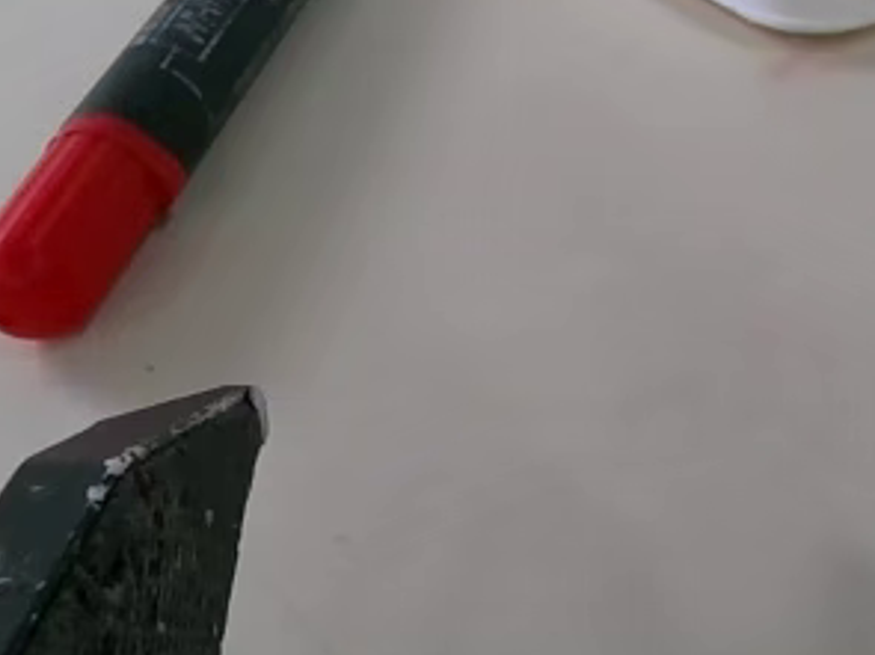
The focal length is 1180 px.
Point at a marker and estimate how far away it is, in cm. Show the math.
Pixel: (120, 161)
Opposite edges: (114, 65), (212, 138)
Apparent span = √((212 − 114)² + (138 − 65)²) = 122 px
Real span ≈ 1.8 cm
Depth = focal length × real span / apparent span = 1180 × 1.8 / 122 = 17.4 cm
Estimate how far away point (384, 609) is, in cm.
12.6
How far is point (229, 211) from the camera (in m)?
0.182
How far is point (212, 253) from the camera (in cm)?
17.5
